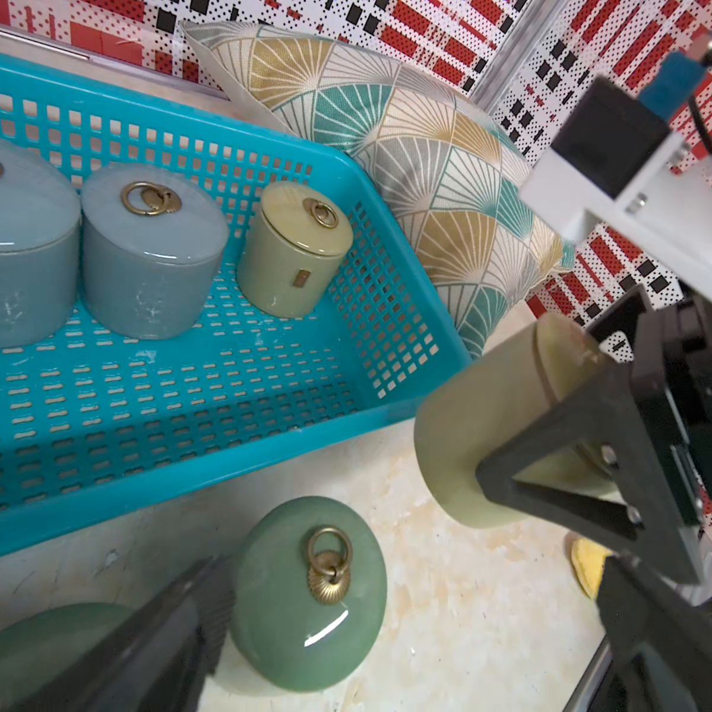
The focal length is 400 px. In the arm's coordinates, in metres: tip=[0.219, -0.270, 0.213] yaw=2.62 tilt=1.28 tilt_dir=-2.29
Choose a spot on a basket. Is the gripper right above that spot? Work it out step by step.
Basket: pixel (84, 395)
Going straight down, the gripper lands at: (257, 653)
Gap right in the picture ≈ -0.122 m
Gap up in the picture ≈ 0.128 m
Picture right, in the arm's axes = (cos(yaw), sin(yaw)) = (cos(2.62), sin(2.62)) = (-0.867, 0.498)
Picture up, in the arm's axes = (-sin(yaw), cos(yaw)) = (-0.498, -0.867)
Move = gap right × picture right + gap up × picture up = -0.122 × (-0.867, 0.498) + 0.128 × (-0.498, -0.867) = (0.042, -0.172) m
Target = tip + move = (0.219, -0.270) + (0.042, -0.172) = (0.261, -0.442) m
Length of the move = √(0.042² + (-0.172)²) = 0.177 m
Lined up (within 0.02 m)? 0.177 ≥ 0.02, so no
